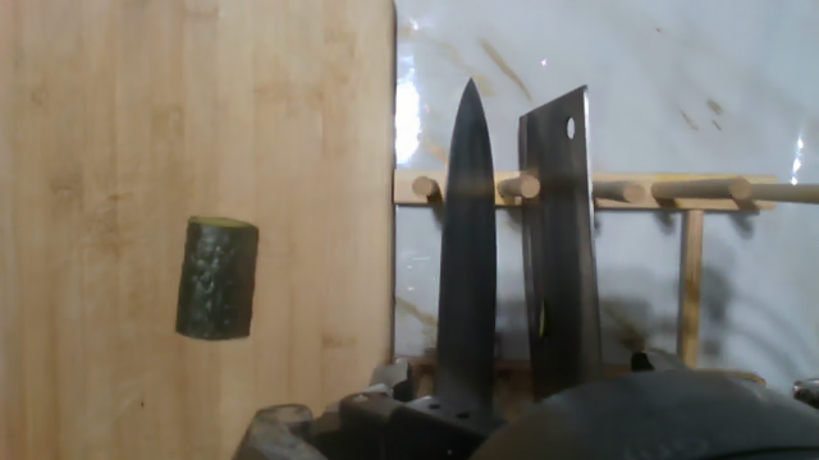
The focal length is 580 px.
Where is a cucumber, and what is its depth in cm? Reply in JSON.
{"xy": [214, 307], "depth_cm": 30.5}
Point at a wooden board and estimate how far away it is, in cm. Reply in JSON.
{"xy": [192, 106], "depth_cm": 33.2}
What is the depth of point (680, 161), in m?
0.340
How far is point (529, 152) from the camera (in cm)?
31.1
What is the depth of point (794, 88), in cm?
33.5
